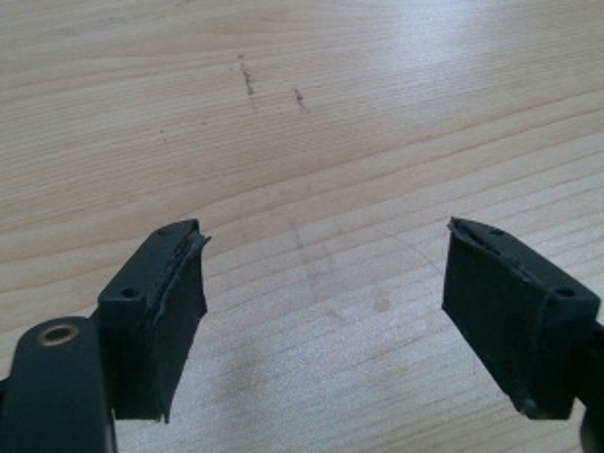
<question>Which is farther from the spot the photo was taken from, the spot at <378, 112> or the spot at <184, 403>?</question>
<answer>The spot at <378, 112>.</answer>
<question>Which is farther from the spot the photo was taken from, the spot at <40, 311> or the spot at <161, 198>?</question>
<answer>The spot at <161, 198>.</answer>
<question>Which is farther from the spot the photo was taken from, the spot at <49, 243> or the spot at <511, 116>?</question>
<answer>The spot at <511, 116>.</answer>
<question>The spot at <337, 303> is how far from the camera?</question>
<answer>5.8 inches.</answer>
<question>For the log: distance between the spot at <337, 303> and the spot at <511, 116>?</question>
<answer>4.6 inches.</answer>
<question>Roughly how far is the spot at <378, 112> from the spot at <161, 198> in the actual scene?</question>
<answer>4.0 inches.</answer>
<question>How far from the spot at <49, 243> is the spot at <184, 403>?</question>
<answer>3.2 inches.</answer>
